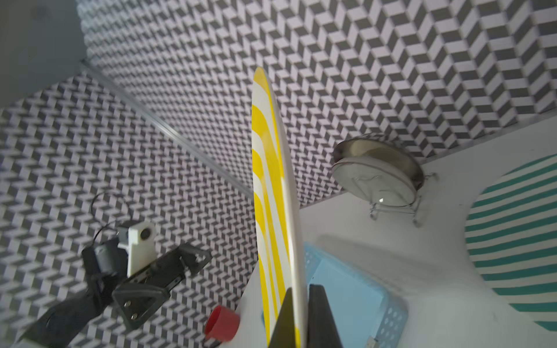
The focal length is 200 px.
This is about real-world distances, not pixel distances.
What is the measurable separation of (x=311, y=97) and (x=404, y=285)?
420 mm

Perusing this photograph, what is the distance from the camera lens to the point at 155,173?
73.0 centimetres

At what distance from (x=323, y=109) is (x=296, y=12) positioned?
0.655ft

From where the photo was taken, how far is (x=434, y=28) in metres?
0.324

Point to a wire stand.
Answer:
(416, 204)

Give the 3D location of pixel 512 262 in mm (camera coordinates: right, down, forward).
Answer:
(305, 105, 263)

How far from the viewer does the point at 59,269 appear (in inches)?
21.33

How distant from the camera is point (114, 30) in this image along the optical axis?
0.547 metres

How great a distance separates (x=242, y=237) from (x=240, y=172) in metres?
0.272

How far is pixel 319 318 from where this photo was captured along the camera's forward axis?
0.221ft

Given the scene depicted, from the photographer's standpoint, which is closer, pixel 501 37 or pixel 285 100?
pixel 501 37

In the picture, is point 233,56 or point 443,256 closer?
point 443,256

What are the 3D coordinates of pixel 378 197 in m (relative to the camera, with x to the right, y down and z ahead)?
(0.207, 0.040, 0.445)

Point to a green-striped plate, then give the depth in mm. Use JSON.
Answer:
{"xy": [512, 235], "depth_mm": 279}

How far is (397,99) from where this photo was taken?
423 millimetres

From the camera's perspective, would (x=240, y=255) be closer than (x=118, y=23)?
No

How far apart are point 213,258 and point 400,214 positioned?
2.290 ft

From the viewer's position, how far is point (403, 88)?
403 mm

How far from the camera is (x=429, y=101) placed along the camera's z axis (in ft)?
1.313
